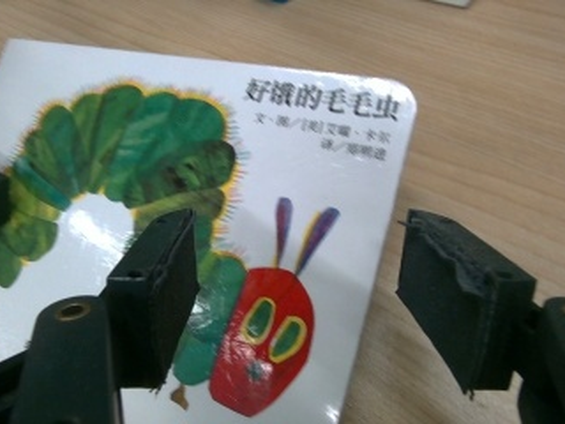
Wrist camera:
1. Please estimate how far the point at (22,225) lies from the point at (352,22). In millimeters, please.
around 186 millimeters
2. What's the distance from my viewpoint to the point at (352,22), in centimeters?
around 20.7 centimeters
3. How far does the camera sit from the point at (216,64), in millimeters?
around 136 millimeters
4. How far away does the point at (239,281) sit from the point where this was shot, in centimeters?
around 11.5 centimeters
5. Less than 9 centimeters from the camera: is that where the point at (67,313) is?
yes
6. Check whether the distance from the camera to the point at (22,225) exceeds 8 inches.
no
